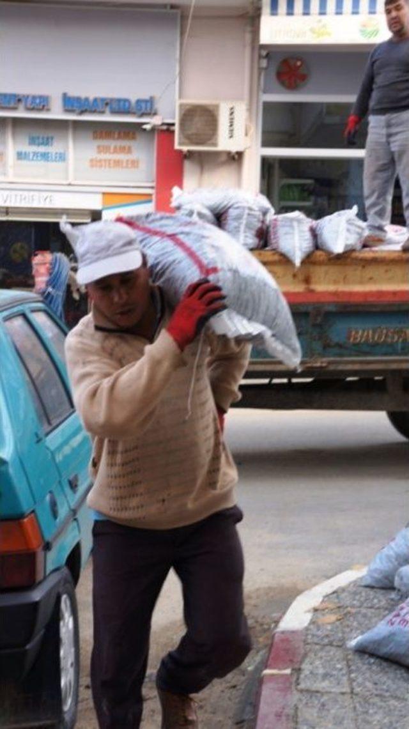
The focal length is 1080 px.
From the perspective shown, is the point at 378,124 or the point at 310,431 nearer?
the point at 378,124

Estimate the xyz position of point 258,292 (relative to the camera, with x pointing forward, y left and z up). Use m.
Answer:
(3.22, -0.16, 0.21)

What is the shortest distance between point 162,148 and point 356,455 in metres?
7.05

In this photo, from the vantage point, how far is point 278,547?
642 centimetres

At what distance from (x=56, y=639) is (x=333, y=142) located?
492 inches

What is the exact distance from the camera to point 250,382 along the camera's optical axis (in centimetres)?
862

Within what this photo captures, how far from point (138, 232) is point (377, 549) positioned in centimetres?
355

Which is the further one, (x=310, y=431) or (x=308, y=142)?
(x=308, y=142)

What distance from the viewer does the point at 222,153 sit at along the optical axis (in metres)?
14.8

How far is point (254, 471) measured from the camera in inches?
339

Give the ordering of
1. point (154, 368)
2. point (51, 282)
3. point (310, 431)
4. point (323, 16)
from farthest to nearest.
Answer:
point (323, 16), point (310, 431), point (51, 282), point (154, 368)

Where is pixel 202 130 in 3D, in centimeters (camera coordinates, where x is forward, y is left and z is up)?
(1442, 2, 313)

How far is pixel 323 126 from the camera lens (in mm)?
15250

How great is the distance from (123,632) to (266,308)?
3.44ft

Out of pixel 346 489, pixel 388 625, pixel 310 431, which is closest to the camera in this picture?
pixel 388 625

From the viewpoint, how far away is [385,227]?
8414mm

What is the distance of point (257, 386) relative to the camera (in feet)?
27.8

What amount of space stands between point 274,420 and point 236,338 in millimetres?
8063

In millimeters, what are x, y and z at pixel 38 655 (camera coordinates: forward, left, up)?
(3516, 541, -947)

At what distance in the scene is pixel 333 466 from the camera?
883 cm

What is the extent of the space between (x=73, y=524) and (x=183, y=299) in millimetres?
1522

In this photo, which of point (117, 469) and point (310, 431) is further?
point (310, 431)

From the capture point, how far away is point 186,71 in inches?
581
